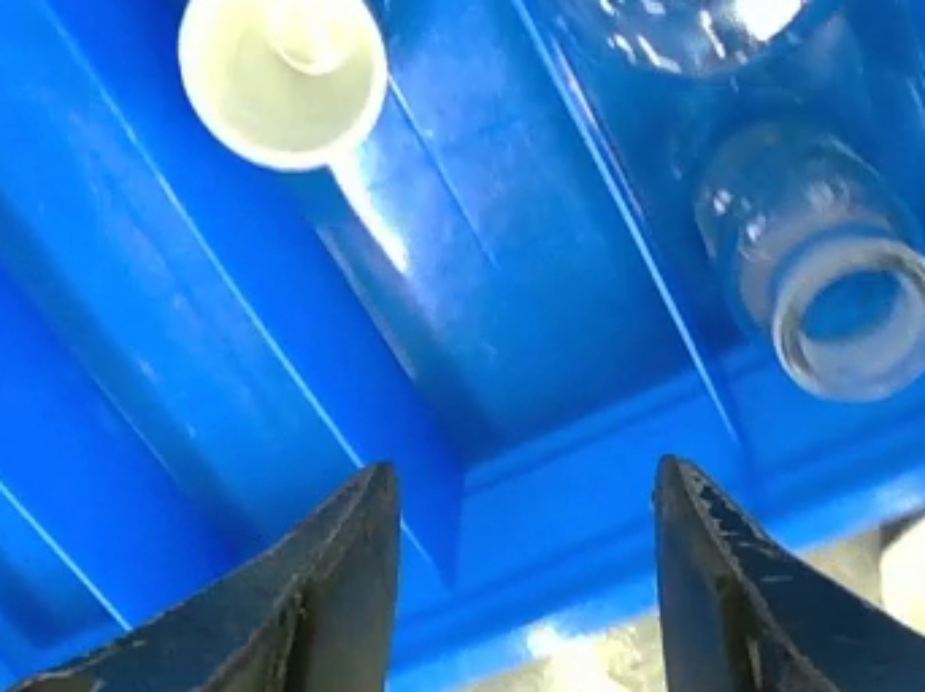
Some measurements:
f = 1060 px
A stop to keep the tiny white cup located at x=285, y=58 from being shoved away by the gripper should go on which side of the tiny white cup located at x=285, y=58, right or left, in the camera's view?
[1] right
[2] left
2
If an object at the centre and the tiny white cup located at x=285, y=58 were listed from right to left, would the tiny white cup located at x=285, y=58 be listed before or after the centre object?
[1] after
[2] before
1
